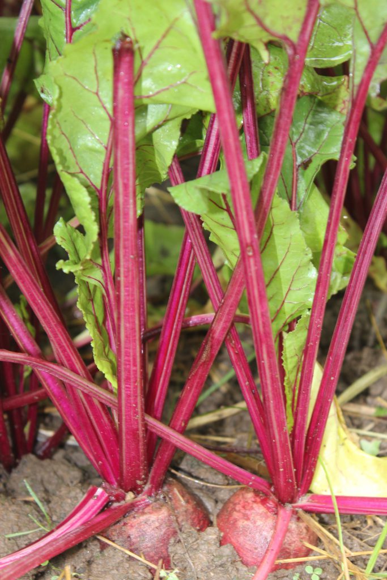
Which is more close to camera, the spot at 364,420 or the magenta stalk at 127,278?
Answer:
the magenta stalk at 127,278
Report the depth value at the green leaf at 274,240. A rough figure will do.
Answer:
roughly 48 cm
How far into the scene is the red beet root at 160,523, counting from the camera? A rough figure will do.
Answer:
roughly 51 cm
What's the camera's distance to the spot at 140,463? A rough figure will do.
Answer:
roughly 50 cm
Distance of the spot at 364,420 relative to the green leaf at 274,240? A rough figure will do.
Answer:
roughly 21 cm
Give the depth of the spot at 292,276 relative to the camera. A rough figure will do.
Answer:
roughly 49 cm
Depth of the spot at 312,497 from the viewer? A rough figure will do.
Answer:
roughly 51 cm
